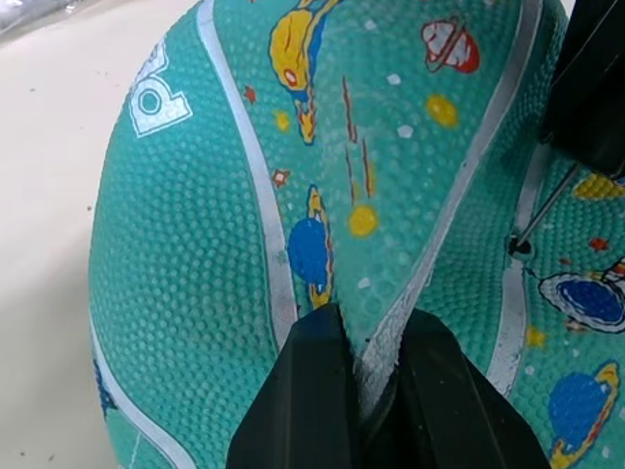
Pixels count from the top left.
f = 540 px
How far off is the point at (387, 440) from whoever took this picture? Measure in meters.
0.07 meters
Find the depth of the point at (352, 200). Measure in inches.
3 inches
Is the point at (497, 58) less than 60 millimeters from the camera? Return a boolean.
false
